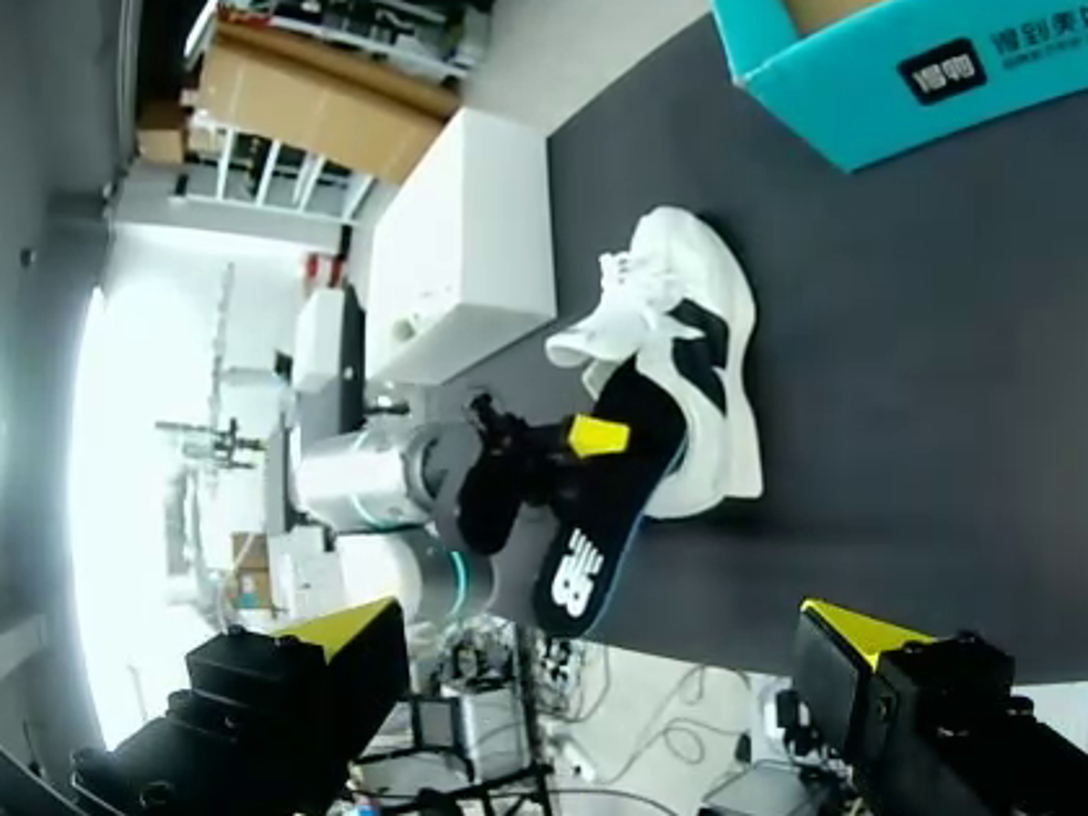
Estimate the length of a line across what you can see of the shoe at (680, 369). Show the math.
Physical size: about 25.4 cm
Opposite edges: (608, 254), (758, 493)
Size in pixels = sqrt((758 - 608)^2 + (493 - 254)^2) = 282 px
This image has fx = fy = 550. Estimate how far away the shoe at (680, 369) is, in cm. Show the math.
Distance = focal length * physical size / size in pixels = 550 * 25.4 / 282 = 49.5 cm
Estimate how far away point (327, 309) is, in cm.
169.4
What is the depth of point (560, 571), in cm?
35.4
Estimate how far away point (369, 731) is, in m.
0.084
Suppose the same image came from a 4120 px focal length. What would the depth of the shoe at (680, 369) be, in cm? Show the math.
Distance = focal length * physical size / size in pixels = 4120 * 25.4 / 282 = 371.1 cm
